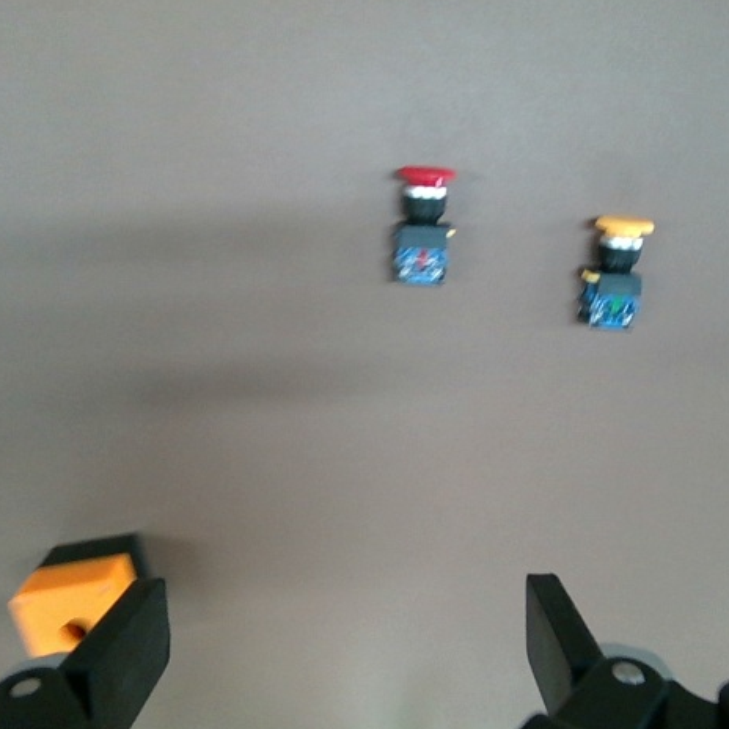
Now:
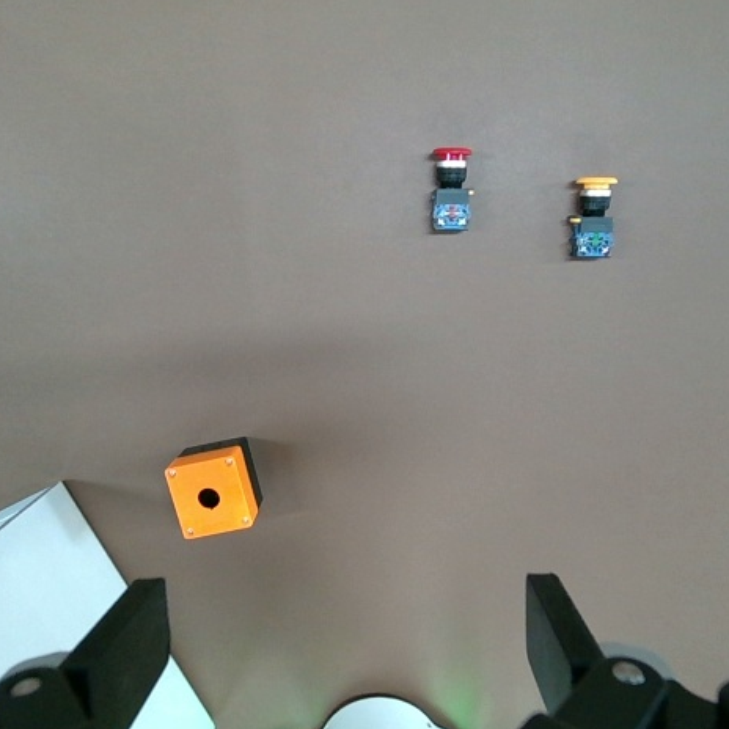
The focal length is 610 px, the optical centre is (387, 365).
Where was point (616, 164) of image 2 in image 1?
[651, 198]
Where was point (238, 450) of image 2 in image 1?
[121, 561]
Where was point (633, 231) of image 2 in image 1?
[667, 293]
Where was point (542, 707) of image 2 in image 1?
on the gripper
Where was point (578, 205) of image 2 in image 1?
[596, 253]
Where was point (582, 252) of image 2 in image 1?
[596, 319]
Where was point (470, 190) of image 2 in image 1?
[450, 229]
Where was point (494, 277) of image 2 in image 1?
[474, 342]
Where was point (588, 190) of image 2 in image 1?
[612, 238]
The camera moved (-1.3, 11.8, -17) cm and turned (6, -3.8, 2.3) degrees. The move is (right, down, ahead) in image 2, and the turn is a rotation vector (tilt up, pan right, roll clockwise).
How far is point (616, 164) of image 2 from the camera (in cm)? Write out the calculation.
Match in image 1: (651, 198)
Lens distortion: small
Corrected for the turn = (651, 198) rotated by (-6, 3.8, -2.3) degrees = (688, 250)
Parallax in y = 250 - 164 = 86 px
Pixels from centre = 250 - 365 = -115 px
Depth = (focal length * move down - pixels from centre * move ahead) / parallax = (610 * 11.8 - (-115) * (-17)) / 86 = (7198 - 1955) / 86 = 5243 / 86 = 61.0 cm
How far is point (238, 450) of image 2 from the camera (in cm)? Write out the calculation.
Match in image 1: (121, 561)
Lens distortion: small
Corrected for the turn = (121, 561) rotated by (-6, 3.8, -2.3) degrees = (168, 638)
Parallax in y = 638 - 450 = 188 px
Pixels from centre = 638 - 365 = 273 px
Depth = (focal length * move down - pixels from centre * move ahead) / parallax = (610 * 11.8 - 273 * (-17)) / 188 = (7198 - (-4641)) / 188 = 11839 / 188 = 63.0 cm
